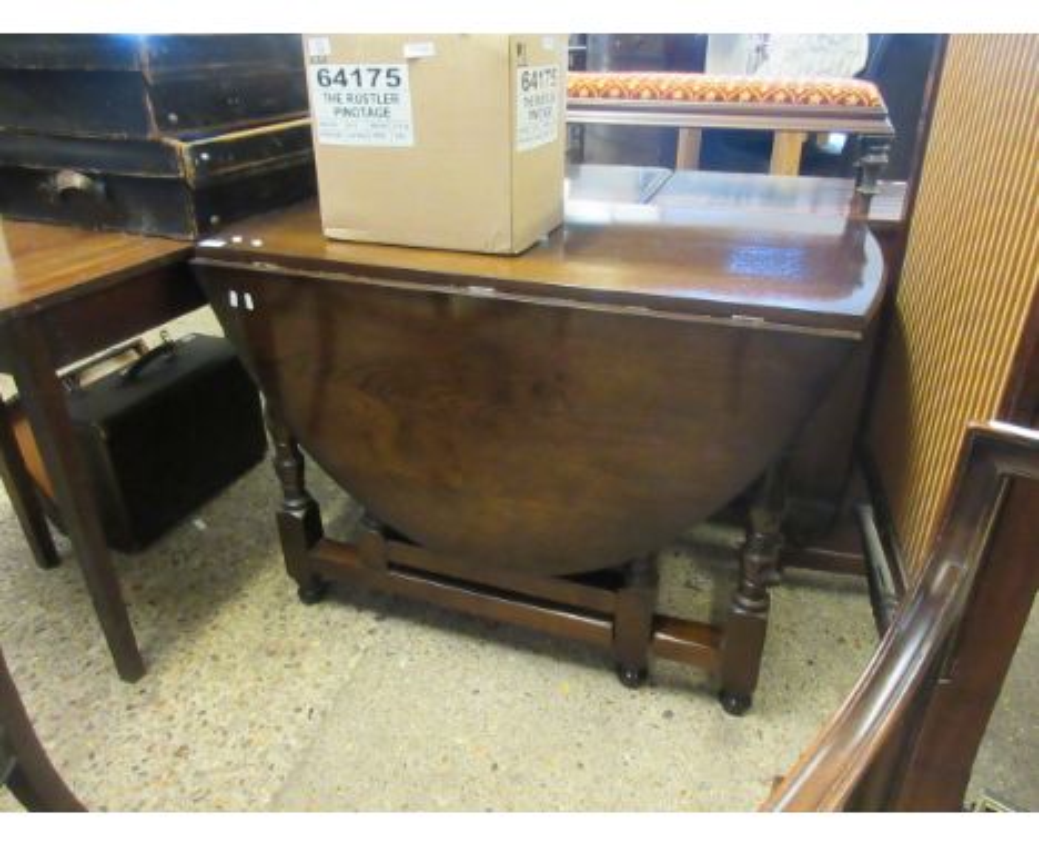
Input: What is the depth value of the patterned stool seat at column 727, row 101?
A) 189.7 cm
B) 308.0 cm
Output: A)
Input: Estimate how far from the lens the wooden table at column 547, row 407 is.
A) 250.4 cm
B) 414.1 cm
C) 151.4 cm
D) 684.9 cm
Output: C)
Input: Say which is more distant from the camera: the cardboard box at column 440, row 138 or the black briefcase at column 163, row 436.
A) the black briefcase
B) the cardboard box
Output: A)
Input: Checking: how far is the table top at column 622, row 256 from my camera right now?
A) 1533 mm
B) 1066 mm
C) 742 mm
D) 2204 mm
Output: A)
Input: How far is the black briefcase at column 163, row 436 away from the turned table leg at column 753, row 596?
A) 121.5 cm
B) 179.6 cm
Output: A)
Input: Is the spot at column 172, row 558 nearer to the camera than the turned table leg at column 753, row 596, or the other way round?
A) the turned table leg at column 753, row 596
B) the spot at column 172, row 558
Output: A)
